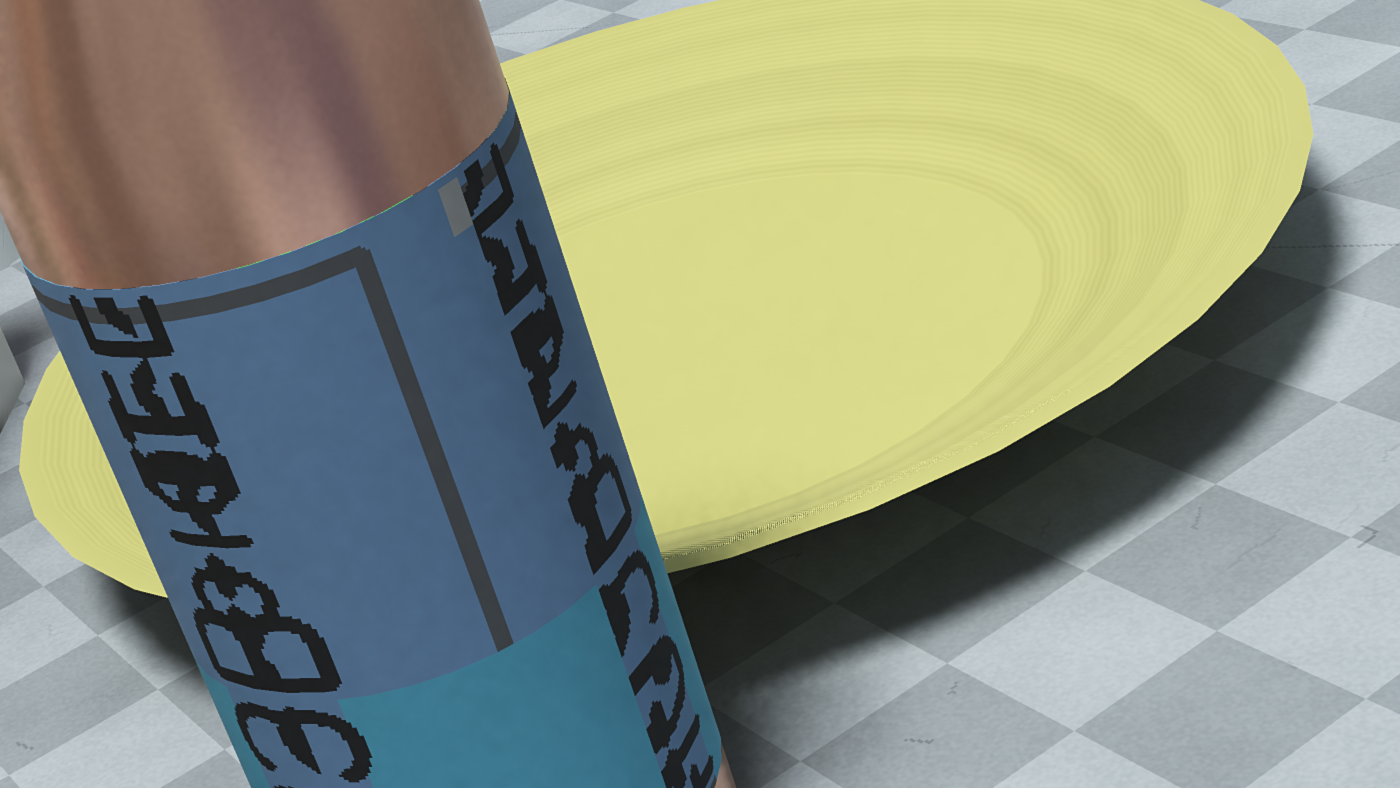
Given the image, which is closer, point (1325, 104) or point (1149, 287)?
point (1149, 287)

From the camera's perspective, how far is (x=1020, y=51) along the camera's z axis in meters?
0.430

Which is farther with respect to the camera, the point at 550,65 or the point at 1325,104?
the point at 550,65

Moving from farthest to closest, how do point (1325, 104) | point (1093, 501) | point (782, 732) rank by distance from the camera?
1. point (1325, 104)
2. point (1093, 501)
3. point (782, 732)

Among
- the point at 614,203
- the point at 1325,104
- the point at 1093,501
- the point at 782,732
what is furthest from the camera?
the point at 614,203

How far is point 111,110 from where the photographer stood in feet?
0.713

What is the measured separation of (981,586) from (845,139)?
0.455 ft

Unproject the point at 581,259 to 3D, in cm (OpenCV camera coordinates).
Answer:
(-2.0, -2.3, 43.3)

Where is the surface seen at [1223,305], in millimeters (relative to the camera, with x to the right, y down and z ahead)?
(76, -13, 367)

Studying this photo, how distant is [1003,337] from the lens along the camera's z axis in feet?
1.207

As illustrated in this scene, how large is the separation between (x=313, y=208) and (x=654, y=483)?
0.462 ft

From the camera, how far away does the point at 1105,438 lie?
0.344m

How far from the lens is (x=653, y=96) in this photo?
462mm

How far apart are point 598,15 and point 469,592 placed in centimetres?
33.1

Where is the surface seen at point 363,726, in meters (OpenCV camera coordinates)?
(-0.033, 0.032, 0.247)

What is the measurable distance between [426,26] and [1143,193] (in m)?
0.178

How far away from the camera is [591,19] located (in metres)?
0.556

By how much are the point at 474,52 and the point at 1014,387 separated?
13.1 centimetres

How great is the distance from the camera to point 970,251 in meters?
0.396

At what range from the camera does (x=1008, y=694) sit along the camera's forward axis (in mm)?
299

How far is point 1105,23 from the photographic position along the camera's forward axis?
1.378 ft

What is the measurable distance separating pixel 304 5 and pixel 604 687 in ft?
0.251

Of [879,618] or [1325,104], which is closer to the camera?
[879,618]
